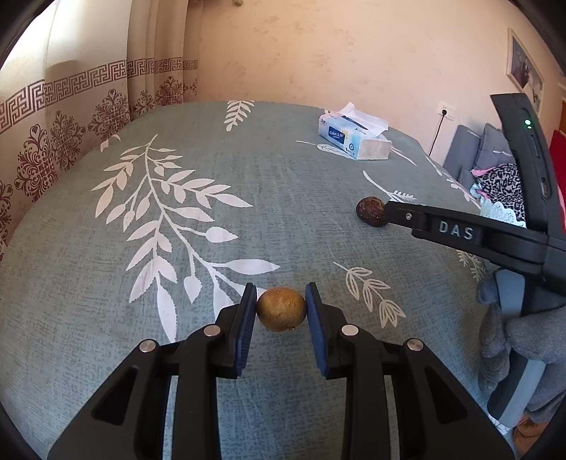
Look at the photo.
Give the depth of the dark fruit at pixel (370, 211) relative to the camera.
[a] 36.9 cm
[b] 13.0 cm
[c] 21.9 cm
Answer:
c
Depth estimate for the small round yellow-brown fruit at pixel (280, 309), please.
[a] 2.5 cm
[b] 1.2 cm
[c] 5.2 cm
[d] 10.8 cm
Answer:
d
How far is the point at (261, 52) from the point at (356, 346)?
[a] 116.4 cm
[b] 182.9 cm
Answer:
a
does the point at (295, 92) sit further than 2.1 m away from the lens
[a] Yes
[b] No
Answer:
b
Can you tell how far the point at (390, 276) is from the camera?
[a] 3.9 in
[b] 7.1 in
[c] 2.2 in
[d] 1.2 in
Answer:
b
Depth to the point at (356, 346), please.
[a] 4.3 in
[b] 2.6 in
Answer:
b
